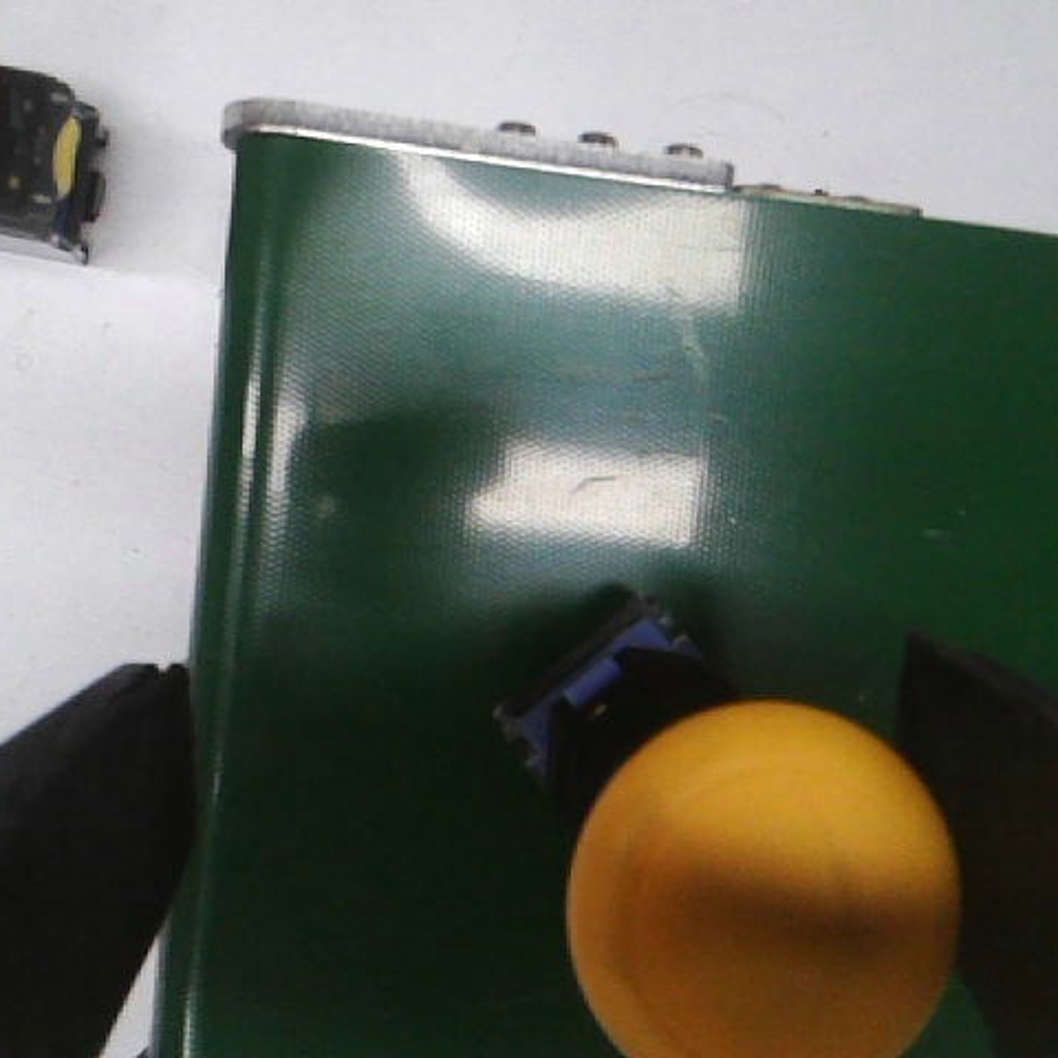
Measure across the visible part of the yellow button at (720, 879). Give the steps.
Actual size ≈ 3.6 cm
Edge pixels: (571, 879), (957, 879)
Size in pixels = 957 - 571 = 386 px
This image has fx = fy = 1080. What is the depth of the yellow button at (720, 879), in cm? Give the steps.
Distance = focal length · actual size / size in pixels = 1080 · 3.6 / 386 = 10.1 cm
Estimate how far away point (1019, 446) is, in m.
0.182
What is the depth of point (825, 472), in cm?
17.9
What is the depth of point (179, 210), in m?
0.233
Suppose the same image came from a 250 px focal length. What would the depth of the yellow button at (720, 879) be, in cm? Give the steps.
Distance = focal length · actual size / size in pixels = 250 · 3.6 / 386 = 2.3 cm
